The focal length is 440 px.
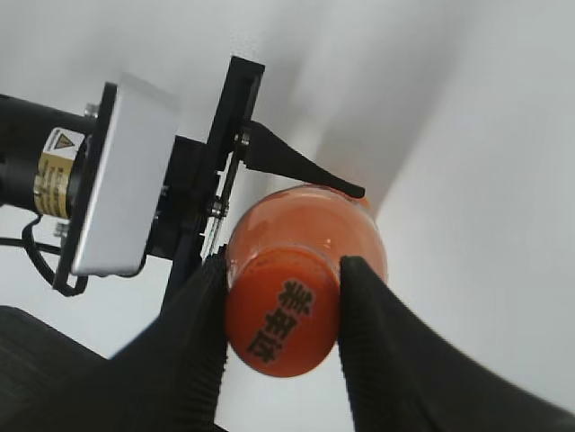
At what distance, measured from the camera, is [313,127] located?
13.01 inches

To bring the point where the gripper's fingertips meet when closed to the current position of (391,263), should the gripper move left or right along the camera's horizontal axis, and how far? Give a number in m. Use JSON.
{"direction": "right", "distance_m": 0.077}

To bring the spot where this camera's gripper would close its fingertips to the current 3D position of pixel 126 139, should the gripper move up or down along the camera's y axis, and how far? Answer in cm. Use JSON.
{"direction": "up", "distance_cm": 4.6}

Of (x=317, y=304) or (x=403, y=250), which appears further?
(x=403, y=250)

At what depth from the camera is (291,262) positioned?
0.104m

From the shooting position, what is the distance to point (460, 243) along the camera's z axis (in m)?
0.318

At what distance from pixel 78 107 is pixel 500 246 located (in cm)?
34.5

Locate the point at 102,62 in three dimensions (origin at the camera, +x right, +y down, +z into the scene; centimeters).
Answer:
(-15.1, -11.1, 35.9)

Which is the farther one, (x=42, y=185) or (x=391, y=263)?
(x=391, y=263)

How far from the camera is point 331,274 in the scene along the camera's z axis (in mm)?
108

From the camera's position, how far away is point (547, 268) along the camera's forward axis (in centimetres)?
30.9

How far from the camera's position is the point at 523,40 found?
298mm

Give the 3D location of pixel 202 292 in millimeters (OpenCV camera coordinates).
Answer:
(-19, 20, 96)

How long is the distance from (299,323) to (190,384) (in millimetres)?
36

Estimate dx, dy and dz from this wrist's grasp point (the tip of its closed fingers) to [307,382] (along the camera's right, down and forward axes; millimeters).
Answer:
(15, 119, 228)

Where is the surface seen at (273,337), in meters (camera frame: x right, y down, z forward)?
(-0.004, 0.032, 0.104)

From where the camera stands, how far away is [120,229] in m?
0.154

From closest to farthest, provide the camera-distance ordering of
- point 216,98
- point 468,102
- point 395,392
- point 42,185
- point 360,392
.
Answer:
point 395,392 → point 360,392 → point 42,185 → point 468,102 → point 216,98

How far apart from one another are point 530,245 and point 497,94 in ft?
0.350

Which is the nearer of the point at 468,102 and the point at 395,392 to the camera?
the point at 395,392

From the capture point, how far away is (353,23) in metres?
0.318

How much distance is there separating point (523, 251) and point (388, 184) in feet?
0.339

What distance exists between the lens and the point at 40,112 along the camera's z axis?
221mm

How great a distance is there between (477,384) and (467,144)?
0.893 ft

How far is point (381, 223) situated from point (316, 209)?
19.0 centimetres

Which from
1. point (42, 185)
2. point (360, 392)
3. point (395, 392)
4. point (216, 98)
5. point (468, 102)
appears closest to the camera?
point (395, 392)

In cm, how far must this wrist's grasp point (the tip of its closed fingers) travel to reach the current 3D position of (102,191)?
7.4
